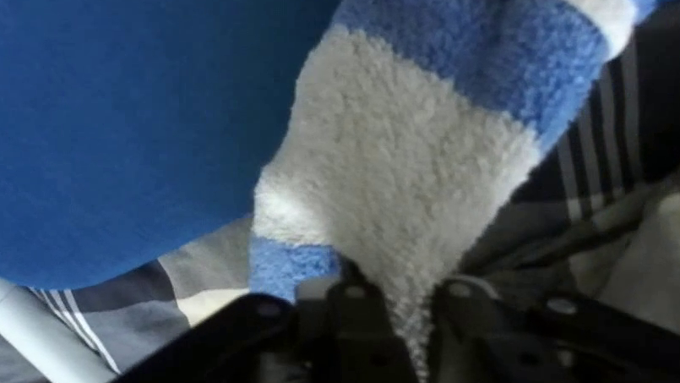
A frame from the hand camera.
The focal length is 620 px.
Q1. If you stretched a string from the spot at pixel <528, 243> straight to the towel at pixel <408, 126>, how long would it be, in cm? Number only.
A1. 16.6

Q2. Is the towel at pixel <408, 126> farther from the camera than the spot at pixel <528, 243>, or is it the other way around?
A2. spot at pixel <528, 243>

Q3. From the camera's point of view, which is nearer: the spot at pixel <121, 57> or the spot at pixel <589, 202>?
A3. spot at pixel <121, 57>

